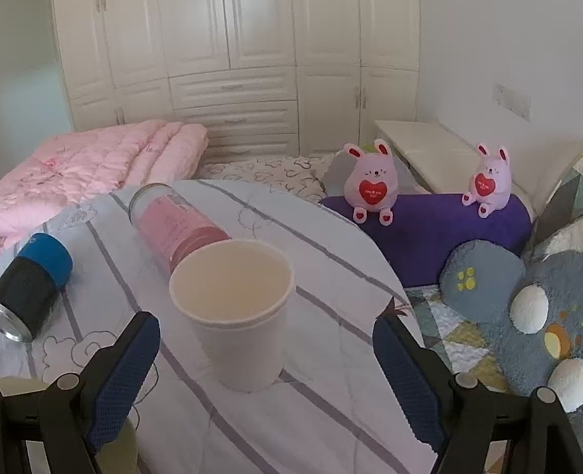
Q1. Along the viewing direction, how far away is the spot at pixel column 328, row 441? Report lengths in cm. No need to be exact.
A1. 17 cm

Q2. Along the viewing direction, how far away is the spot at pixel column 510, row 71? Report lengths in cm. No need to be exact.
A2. 89 cm

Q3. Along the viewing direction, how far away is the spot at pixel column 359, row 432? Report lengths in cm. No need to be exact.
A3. 18 cm

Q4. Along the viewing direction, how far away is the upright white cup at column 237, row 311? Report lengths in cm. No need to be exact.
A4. 16 cm

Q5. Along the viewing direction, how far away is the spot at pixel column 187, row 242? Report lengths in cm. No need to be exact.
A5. 26 cm

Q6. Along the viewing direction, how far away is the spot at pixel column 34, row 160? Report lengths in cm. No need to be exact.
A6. 114 cm

